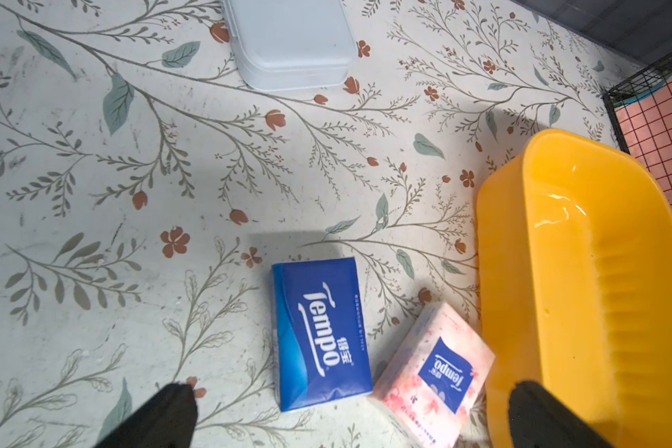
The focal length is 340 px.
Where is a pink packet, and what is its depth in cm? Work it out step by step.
Location: (428, 386)
Endpoints: (405, 430), (471, 327)
Apparent size = √((471 − 405)² + (430 − 327)²) = 122 px
Physical size ≈ 7.3 cm
Distance = focal length × physical size ÷ apparent size = 340 × 7.3 ÷ 122 = 20.3 cm
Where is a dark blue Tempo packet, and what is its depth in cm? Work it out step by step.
Location: (322, 339)
Endpoints: (277, 337), (363, 326)
Apparent size = √((363 − 277)² + (337 − 326)²) = 87 px
Physical size ≈ 5.0 cm
Distance = focal length × physical size ÷ apparent size = 340 × 5.0 ÷ 87 = 19.5 cm
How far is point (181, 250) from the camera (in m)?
0.201
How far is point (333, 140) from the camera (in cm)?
25.9
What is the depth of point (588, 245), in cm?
31.9
